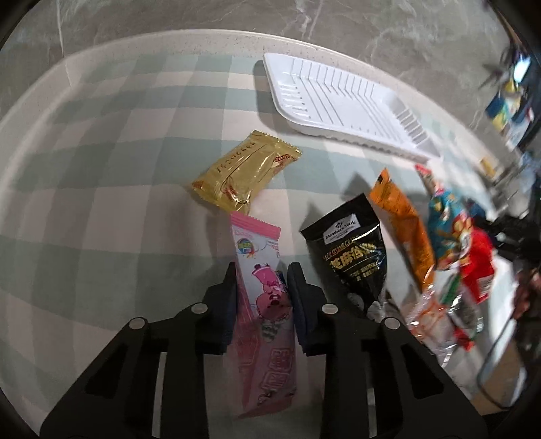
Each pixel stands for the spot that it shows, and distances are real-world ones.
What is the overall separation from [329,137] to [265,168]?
109 millimetres

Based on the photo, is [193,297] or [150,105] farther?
[150,105]

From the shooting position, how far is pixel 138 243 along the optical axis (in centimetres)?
12.7

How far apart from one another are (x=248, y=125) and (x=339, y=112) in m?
0.153

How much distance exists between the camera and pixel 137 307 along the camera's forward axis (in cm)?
10.8

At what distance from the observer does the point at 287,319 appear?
0.306ft

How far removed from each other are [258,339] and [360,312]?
0.270 ft

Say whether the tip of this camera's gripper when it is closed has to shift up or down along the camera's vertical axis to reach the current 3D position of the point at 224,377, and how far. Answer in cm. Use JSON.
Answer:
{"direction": "down", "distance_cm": 6.3}

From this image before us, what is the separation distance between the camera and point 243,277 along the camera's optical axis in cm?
10.1

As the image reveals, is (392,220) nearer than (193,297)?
No

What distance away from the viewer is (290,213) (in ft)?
0.547

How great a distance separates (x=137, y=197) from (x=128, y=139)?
0.077 metres

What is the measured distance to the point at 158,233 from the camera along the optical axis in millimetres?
135

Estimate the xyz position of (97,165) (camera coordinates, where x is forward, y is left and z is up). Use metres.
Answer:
(0.147, 0.161, 0.050)

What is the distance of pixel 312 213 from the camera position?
17.1 cm

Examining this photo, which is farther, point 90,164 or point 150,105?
point 150,105

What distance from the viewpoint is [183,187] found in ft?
0.515

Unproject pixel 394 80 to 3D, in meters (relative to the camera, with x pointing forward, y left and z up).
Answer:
(0.336, -0.294, 0.315)

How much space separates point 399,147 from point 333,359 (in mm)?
272

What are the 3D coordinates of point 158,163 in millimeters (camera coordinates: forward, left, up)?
(162, 94, 48)

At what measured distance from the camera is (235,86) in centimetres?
24.0

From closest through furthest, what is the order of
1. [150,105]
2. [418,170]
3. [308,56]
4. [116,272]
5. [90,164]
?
[116,272] < [90,164] < [150,105] < [418,170] < [308,56]

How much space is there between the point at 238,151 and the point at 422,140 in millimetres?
352

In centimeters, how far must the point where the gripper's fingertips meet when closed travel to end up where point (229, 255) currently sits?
2.8

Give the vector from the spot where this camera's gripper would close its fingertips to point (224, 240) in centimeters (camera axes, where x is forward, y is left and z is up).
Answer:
(1.4, 2.9, 1.9)

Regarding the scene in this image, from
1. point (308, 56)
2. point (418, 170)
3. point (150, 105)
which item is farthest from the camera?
point (308, 56)

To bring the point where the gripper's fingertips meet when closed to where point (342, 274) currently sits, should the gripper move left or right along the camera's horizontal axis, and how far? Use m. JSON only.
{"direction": "right", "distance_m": 0.053}
